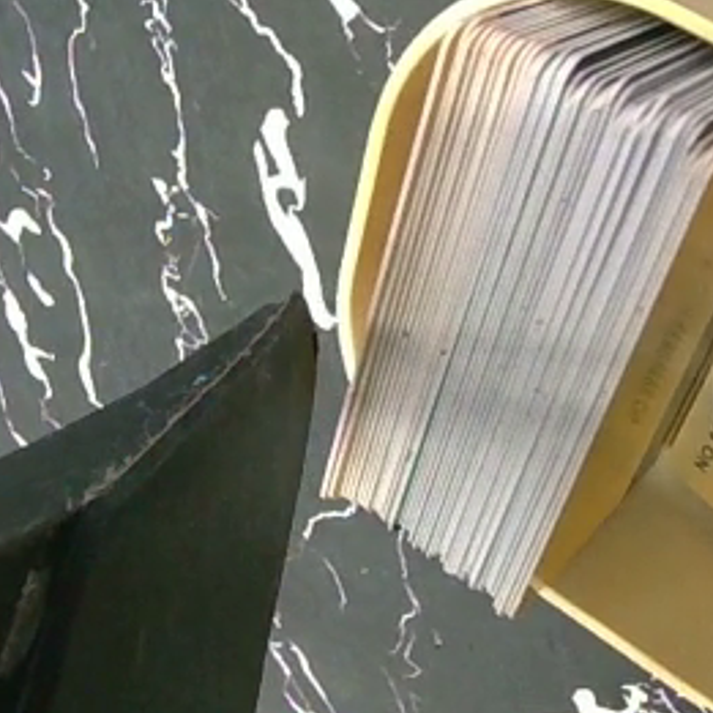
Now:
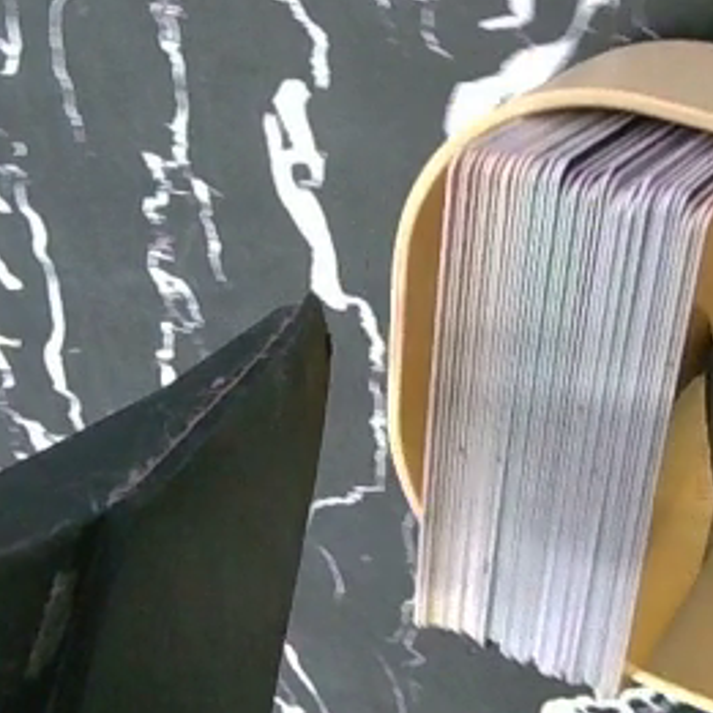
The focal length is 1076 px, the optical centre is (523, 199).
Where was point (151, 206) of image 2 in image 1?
[161, 229]
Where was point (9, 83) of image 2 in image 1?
[36, 113]
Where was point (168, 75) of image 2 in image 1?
[170, 105]
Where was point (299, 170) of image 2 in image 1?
[284, 195]
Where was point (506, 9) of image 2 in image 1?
hidden
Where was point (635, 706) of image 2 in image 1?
out of view
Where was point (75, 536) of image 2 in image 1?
on the gripper
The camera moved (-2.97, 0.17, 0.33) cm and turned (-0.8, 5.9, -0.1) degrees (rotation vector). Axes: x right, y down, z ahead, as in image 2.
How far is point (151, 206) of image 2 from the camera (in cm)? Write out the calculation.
In image 1: (161, 229)
Lens distortion: small
Without the rotation = (161, 229) rotated by (0.8, -5.9, 0.1) degrees = (33, 214)
Disparity in x = 33 - 151 = -118 px
Pixels from centre = 33 - 523 = -490 px
Depth = (focal length * move right - pixels from centre * move ahead) / disparity = (1076 * (-2.97) - (-490) * 0.33) / (-118) = (-3195.72 - (-161.7)) / (-118) = -3034.02 / (-118) = 25.7 cm
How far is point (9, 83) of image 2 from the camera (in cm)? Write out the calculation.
In image 1: (36, 113)
Lens distortion: small
Without the rotation = (36, 113) rotated by (0.8, -5.9, 0.1) degrees = (-105, 92)
Disparity in x = -105 - 9 = -114 px
Pixels from centre = -105 - 523 = -628 px
Depth = (focal length * move right - pixels from centre * move ahead) / disparity = (1076 * (-2.97) - (-628) * 0.33) / (-114) = (-3195.72 - (-207.24)) / (-114) = -2988.48 / (-114) = 26.2 cm
